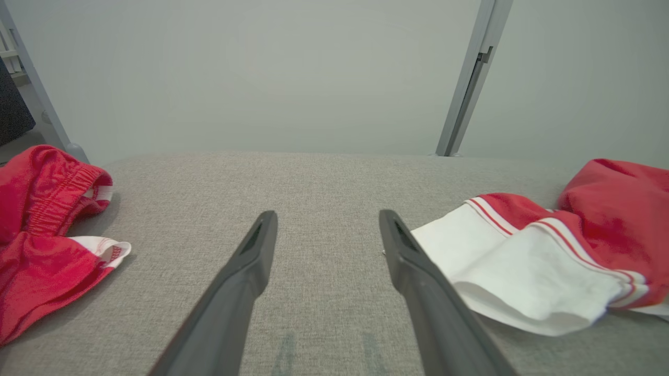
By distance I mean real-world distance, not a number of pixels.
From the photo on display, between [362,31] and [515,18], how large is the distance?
328mm

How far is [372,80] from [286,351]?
1.894 ft

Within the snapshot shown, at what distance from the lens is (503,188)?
0.309 metres

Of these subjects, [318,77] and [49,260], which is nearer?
[49,260]

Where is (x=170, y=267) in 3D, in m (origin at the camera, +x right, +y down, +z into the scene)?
(-0.124, 0.051, 0.190)

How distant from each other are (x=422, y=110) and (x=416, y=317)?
0.645 metres

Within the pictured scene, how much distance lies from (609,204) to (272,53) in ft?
1.926

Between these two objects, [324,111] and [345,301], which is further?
[324,111]

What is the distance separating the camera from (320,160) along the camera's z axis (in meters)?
0.368

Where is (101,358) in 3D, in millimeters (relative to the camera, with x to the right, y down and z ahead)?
(-134, 91, 138)

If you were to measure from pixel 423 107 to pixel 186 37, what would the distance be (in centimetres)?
54.6

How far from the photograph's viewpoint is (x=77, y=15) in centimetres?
47.3

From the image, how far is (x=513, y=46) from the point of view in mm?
556

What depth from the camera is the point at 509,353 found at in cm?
14.9

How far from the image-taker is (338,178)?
0.313 meters

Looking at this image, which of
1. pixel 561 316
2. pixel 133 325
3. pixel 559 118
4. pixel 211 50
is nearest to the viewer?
pixel 561 316

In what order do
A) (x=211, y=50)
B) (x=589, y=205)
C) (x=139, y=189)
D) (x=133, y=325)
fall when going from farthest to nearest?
(x=211, y=50) → (x=139, y=189) → (x=589, y=205) → (x=133, y=325)

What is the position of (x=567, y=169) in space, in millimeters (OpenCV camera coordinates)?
(358, -47, 385)

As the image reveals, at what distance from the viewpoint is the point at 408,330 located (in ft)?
0.523

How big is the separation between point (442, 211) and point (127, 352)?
0.269 metres

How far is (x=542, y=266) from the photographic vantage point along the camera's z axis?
0.163 metres

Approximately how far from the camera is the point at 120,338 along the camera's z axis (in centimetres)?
14.8

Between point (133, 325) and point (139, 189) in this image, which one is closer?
point (133, 325)
